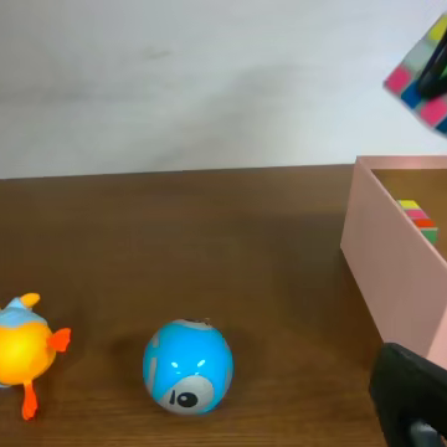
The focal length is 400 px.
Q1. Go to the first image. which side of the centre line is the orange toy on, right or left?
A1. Left.

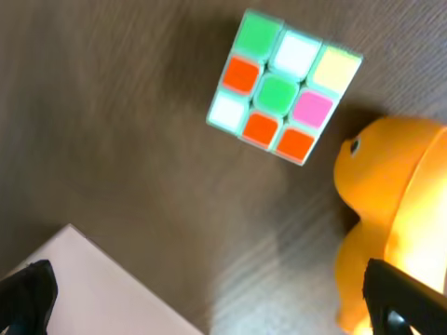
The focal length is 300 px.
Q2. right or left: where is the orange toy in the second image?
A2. Right.

